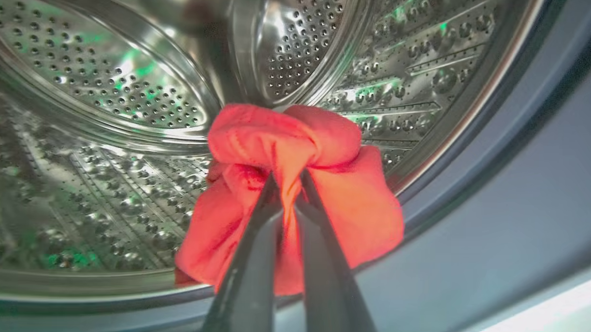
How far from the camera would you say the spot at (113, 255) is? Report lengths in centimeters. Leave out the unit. 18.5
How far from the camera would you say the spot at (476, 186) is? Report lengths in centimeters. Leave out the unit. 14.8
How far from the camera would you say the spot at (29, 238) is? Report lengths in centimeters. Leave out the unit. 15.1
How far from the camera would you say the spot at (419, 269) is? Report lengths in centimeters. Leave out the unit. 16.2
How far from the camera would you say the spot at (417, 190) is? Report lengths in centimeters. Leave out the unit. 18.8
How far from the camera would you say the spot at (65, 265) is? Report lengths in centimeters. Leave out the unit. 15.5
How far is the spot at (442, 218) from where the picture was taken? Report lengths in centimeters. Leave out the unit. 16.3
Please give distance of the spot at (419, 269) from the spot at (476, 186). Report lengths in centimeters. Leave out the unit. 6.5
